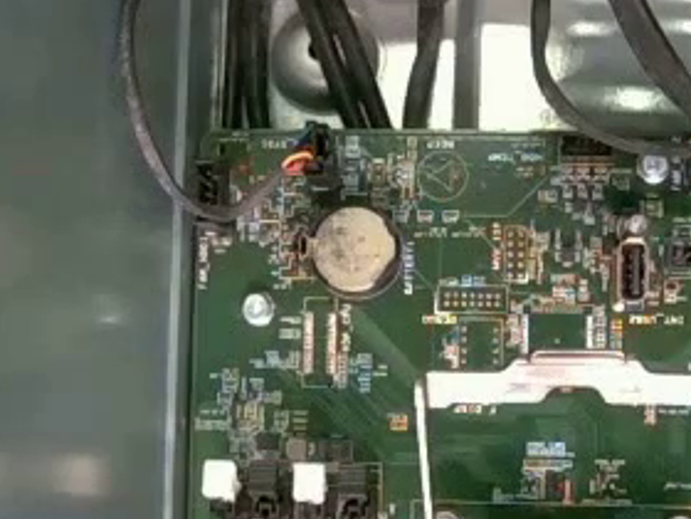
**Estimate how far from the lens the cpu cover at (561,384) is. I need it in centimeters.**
21.9 centimeters

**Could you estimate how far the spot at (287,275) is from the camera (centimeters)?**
24.3 centimeters

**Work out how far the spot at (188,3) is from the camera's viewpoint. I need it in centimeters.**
25.1 centimeters

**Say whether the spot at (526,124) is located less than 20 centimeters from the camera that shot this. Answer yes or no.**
no

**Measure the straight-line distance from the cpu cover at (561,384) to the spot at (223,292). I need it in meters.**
0.085 meters

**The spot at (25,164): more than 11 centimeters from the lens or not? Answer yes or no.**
yes

